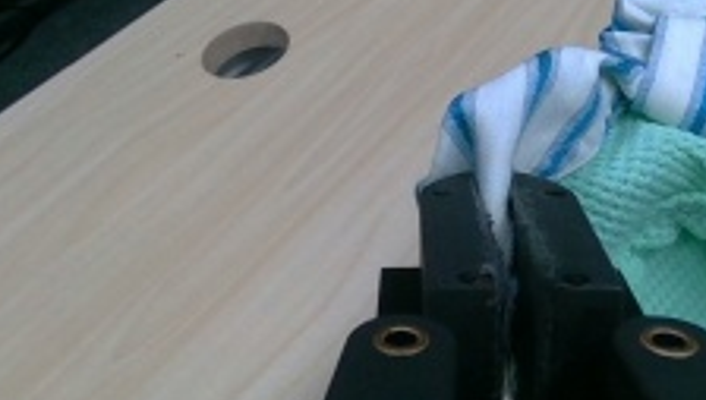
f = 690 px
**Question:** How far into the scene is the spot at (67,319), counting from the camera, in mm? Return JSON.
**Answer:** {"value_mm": 296}

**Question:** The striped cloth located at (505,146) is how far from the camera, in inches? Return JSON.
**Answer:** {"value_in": 4.1}

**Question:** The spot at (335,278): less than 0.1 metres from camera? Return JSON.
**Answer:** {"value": false}

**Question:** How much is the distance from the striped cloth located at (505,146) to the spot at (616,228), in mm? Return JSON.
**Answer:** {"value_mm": 24}

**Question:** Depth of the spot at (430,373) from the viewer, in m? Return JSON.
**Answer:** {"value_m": 0.065}

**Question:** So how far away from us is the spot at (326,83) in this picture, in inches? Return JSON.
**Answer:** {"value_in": 14.1}

